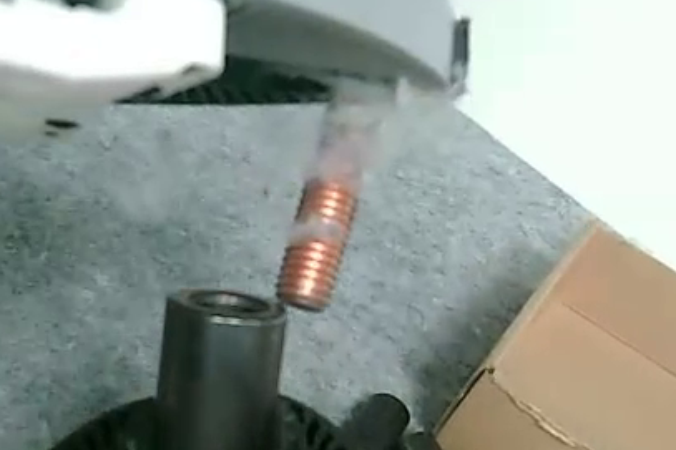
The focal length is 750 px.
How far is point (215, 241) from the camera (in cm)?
35.6
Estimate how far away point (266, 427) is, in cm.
11.5
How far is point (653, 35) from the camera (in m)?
0.443
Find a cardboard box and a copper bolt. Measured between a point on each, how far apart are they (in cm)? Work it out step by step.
Cardboard box: at (608, 422), depth ≈ 33.8 cm
Copper bolt: at (324, 211), depth ≈ 12.3 cm
Offset in the image plane ≈ 16.7 cm
Depth offset = 33.8 - 12.3 = 21.5 cm
Total distance = √(offset in the image plane² + depth offset²) = √(16.7² + 21.5²) = 27.2 cm
